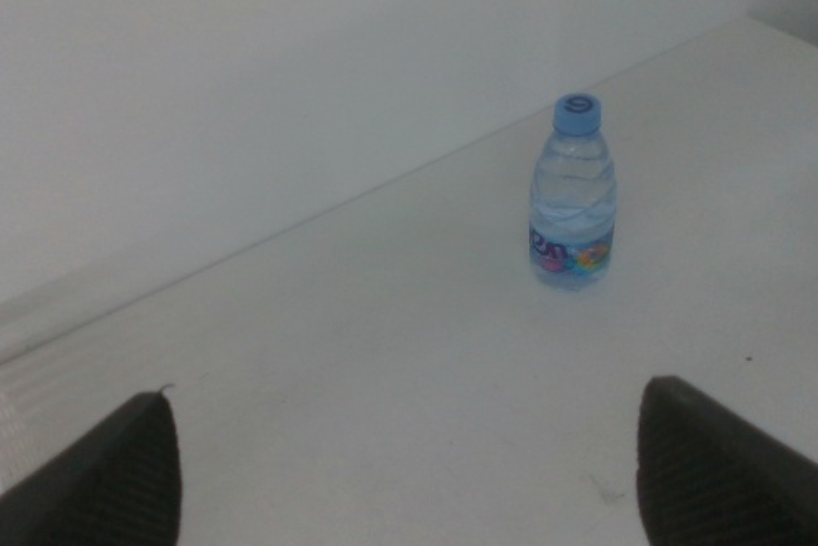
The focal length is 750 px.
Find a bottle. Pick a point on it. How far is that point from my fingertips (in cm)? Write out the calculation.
Where the fingertips would meet: at (415, 431), depth: about 11.9 cm
Bottle: at (575, 187), depth: about 53.4 cm
Forward = object depth - fingertip depth = 53.4 - 11.9 = 41.5 cm
Right of the fingertips: about 12.5 cm
Down from the fingertips: about -7.2 cm
Distance = sqrt(forward^2 + right^2 + down^2) = sqrt(41.5^2 + 12.5^2 + (-7.2)^2) = 43.9 cm
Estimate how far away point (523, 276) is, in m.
0.629
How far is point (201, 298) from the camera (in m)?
0.666
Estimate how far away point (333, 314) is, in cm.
63.0
